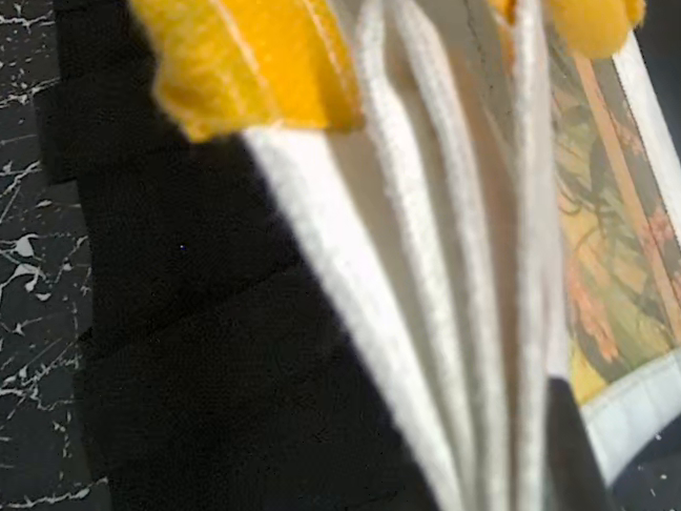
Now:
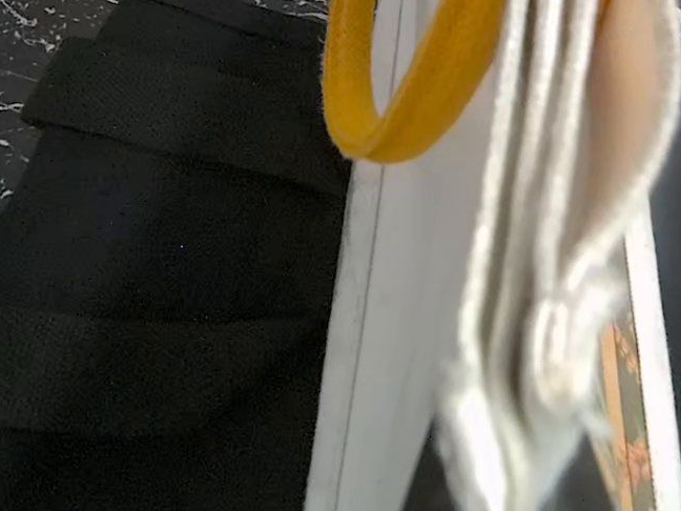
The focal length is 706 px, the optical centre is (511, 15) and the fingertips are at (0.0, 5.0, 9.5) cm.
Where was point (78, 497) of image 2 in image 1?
[300, 421]
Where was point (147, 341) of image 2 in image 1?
[280, 290]
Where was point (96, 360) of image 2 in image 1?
[246, 329]
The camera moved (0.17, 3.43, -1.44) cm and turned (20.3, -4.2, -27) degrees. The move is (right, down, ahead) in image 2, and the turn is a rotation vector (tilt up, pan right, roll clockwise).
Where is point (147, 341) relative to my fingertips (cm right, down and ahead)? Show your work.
Same point in image 1: (280, 290)
Lens distortion: small
With the camera's turn undone = (280, 290) rotated by (-20.3, 4.2, 27) degrees = (117, 452)
Parallax in y = 452 - 341 = 111 px
Pixels from centre = 452 - 15 = 437 px
Depth = (focal length * move down - pixels from centre * move ahead) / parallax = (706 * 3.43 - 437 * (-1.44)) / 111 = (2421.58 - (-629.28)) / 111 = 3050.86 / 111 = 27.5 cm
Right of the camera: about -14.2 cm
Down from the camera: about 11.9 cm
Offset = (right, down, depth) - fingertips = (-14.2, 11.9, 27.5) - (0.0, 5.0, 9.5) = (-14.2, 6.9, 18.0) cm
If I closed now, would that point be between the fingertips? no
